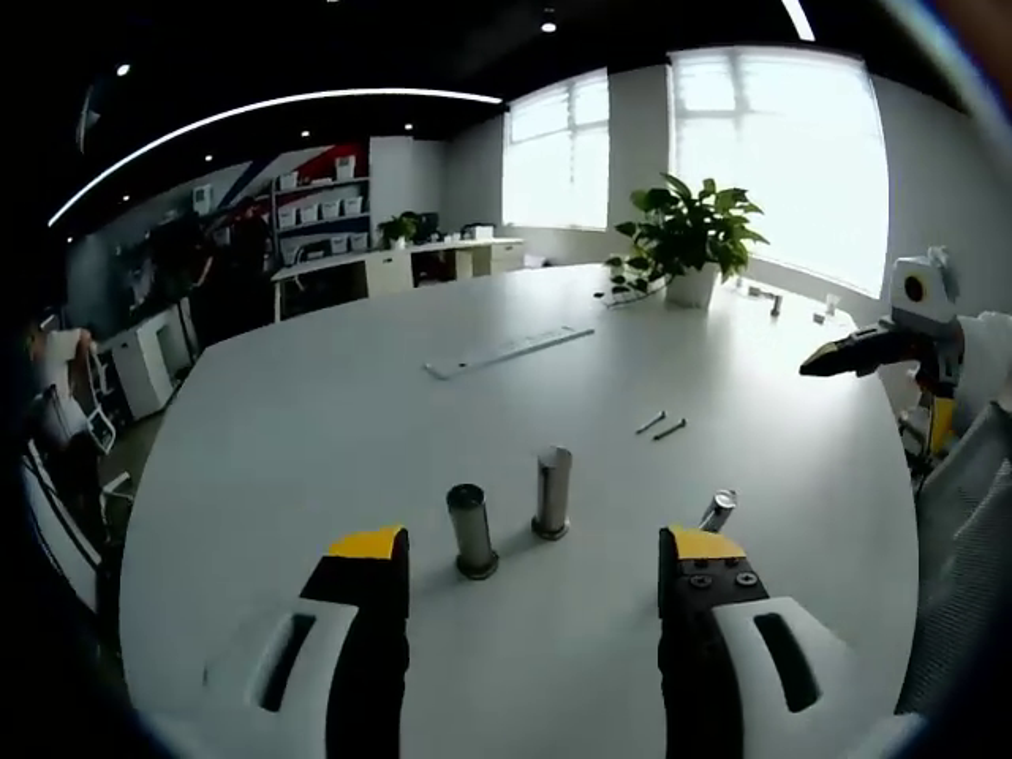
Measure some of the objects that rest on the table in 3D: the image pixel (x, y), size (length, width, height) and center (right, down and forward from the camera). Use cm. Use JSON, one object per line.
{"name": "metal cylinder", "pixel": [476, 560], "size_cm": [2.1, 1.7, 6.4], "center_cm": [-1.8, 8.7, 16.8]}
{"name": "metal cylinder", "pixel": [551, 521], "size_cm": [1.8, 1.6, 6.4], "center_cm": [2.7, 7.3, 19.1]}

